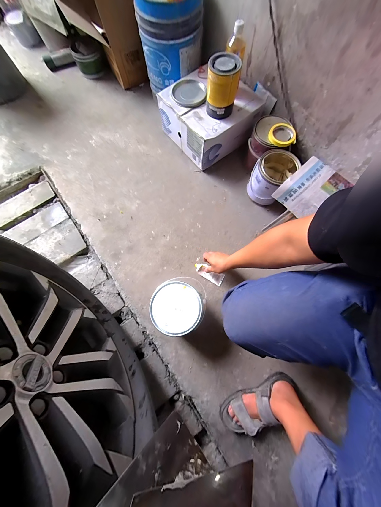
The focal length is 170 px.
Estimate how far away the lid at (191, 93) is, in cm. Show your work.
Endpoints: (171, 92), (206, 92)
Real span ~ 14.7 cm
Apparent span = 206 - 171 = 35 px
Depth = focal length * real span / apparent span = 170 * 14.7 / 35 = 71.4 cm
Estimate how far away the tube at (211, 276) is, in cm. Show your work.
Endpoints: (194, 264), (222, 281)
Real span ~ 13.0 cm
Apparent span = sqrt((222 - 194)**2 + (281 - 264)**2) = 33 px
Depth = focal length * real span / apparent span = 170 * 13.0 / 33 = 67.0 cm
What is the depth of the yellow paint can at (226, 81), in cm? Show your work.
Endpoints: (225, 51), (220, 119)
Real span ~ 25.2 cm
Apparent span = sqrt((225 - 220)**2 + (119 - 51)**2) = 68 px
Depth = focal length * real span / apparent span = 170 * 25.2 / 68 = 63.0 cm
